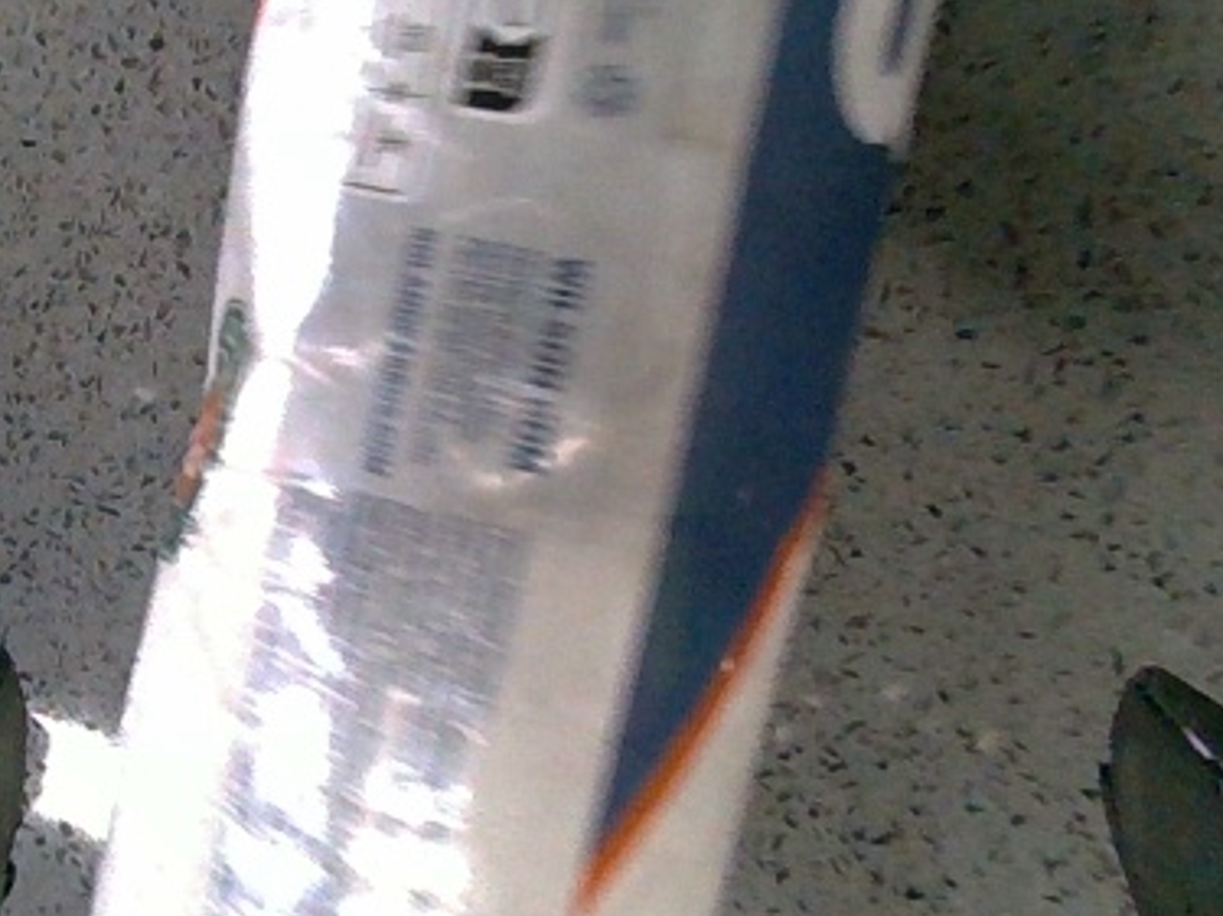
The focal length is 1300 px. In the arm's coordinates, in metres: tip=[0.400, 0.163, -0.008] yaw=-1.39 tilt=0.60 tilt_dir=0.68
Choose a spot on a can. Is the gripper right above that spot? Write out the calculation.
Can: at (533, 360)
Where the gripper would land: (552, 683)
Gap right in the image ≈ -0.001 m
Gap up in the image ≈ 0.027 m
Image right, in the arm's axes = (cos(yaw), sin(yaw)) = (cos(-1.39), sin(-1.39)) = (0.180, -0.984)
Image up, in the arm's axes = (-sin(yaw), cos(yaw)) = (0.984, 0.180)
Move = gap right * image right + gap up * image up = -0.001 * (0.180, -0.984) + 0.027 * (0.984, 0.180) = (0.026, 0.006) m
Goal = tip + move = (0.400, 0.163) + (0.026, 0.006) = (0.426, 0.169) m
Distance to move = sqrt(0.026^2 + 0.006^2) = 0.027 m
Lined up (within 0.02 m)? 0.027 >= 0.02, so no
